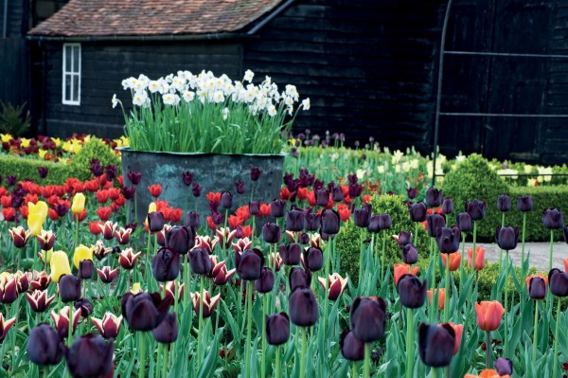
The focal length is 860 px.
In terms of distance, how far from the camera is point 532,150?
15.6 metres

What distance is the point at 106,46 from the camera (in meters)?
19.4

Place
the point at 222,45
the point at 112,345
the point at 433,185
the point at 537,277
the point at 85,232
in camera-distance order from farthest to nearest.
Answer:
the point at 222,45 > the point at 433,185 > the point at 85,232 > the point at 537,277 > the point at 112,345

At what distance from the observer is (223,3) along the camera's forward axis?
17.1 m

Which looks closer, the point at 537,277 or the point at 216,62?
the point at 537,277

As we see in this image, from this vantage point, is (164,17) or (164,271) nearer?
(164,271)

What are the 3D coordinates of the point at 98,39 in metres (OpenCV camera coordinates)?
(-4.06, -3.28, 18.92)

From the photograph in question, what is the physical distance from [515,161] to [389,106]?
264 centimetres

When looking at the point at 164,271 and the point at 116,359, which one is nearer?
the point at 164,271

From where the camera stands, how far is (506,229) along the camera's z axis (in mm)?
3764

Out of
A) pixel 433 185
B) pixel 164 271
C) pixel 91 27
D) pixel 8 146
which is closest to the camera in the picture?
pixel 164 271

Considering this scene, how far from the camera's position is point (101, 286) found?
5043 millimetres

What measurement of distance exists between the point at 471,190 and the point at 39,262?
560 centimetres

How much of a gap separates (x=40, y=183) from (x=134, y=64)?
7.54m

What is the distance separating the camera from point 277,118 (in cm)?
832

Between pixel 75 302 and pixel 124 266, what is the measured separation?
56 centimetres

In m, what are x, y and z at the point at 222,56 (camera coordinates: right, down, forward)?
(-1.13, -2.46, 15.99)

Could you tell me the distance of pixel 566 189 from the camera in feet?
33.9

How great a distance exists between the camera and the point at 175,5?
725 inches

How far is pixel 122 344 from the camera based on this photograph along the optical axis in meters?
4.16

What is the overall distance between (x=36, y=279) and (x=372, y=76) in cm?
1324

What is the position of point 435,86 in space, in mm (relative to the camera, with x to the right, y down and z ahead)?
(3022, -2034, 17156)

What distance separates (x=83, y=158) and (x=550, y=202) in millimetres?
5582
